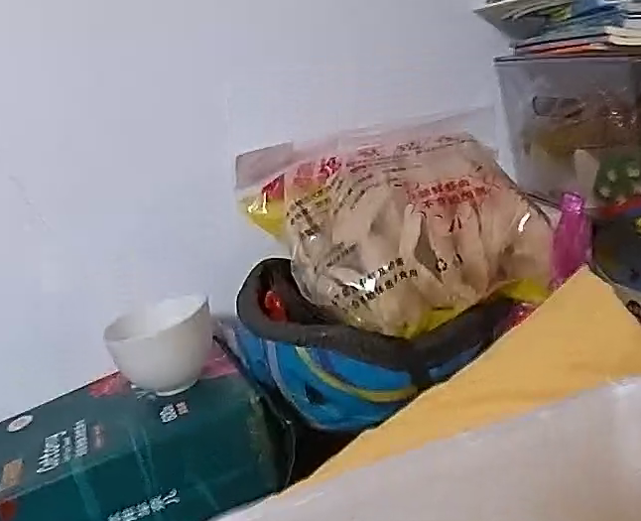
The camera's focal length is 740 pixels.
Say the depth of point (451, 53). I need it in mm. ~726 millimetres
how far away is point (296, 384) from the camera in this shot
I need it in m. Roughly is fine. ~0.59 metres
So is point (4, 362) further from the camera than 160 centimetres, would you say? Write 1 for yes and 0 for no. 0
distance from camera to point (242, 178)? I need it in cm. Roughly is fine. ~72 centimetres
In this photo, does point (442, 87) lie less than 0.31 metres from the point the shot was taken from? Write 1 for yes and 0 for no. 0
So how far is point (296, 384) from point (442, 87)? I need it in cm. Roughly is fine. ~34 centimetres
